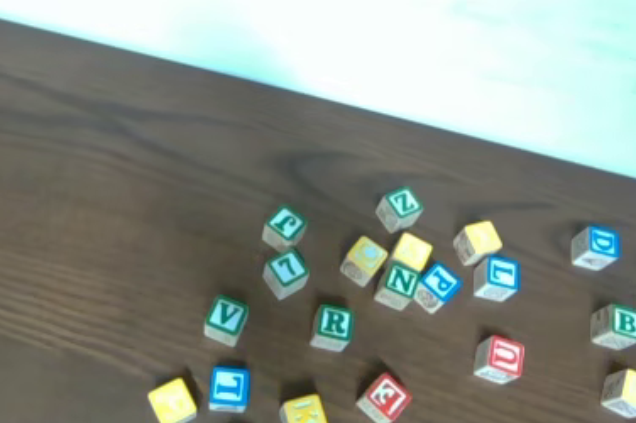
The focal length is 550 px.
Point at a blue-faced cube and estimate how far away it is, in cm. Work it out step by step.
Pixel: (594, 247)
Opposite edges: (596, 227), (596, 269)
Size in the image = 269 - 227 = 42 px
Actual size ≈ 4.3 cm
Distance = focal length · actual size / size in the image = 550 · 4.3 / 42 = 56.3 cm
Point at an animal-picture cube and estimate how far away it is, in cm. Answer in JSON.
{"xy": [631, 390], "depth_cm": 47.7}
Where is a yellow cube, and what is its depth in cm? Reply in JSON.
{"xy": [169, 398], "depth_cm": 43.9}
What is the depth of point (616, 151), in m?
0.59
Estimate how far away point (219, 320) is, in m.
0.47
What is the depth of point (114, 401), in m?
0.46
